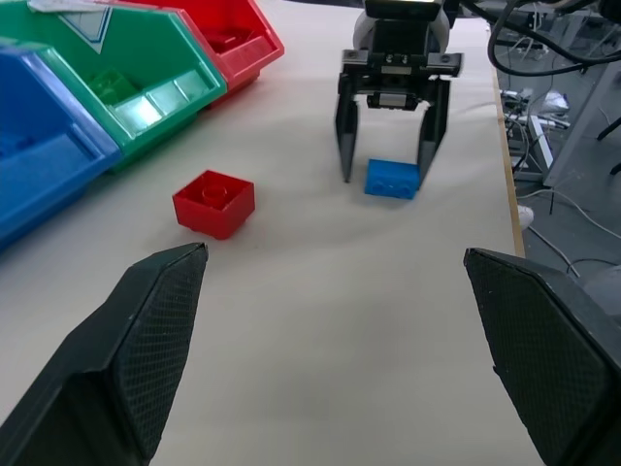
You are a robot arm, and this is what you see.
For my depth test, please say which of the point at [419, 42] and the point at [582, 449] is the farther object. The point at [419, 42].
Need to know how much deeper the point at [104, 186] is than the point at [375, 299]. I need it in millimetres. About 64 mm.
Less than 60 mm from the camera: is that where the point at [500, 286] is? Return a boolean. False
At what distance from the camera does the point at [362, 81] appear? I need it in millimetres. About 259 mm.
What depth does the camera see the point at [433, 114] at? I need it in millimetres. About 233 mm.
